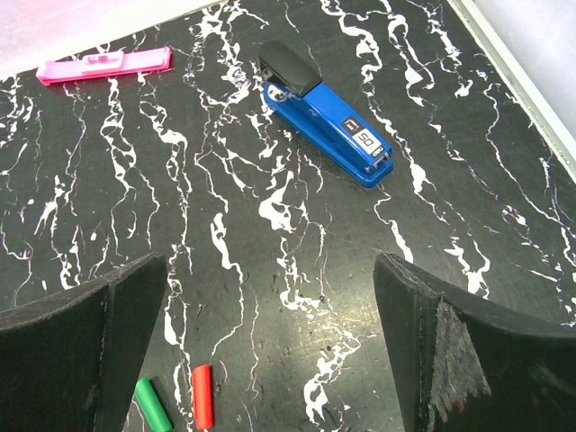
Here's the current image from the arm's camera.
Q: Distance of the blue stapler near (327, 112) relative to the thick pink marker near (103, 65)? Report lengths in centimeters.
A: 28 centimeters
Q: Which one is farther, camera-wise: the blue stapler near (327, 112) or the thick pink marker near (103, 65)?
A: The thick pink marker
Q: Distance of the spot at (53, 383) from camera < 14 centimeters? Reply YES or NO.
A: YES
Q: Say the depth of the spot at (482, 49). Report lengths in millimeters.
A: 340 millimeters
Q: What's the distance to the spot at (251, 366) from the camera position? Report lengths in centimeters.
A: 26 centimeters
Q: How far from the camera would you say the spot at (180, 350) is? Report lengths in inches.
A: 11 inches
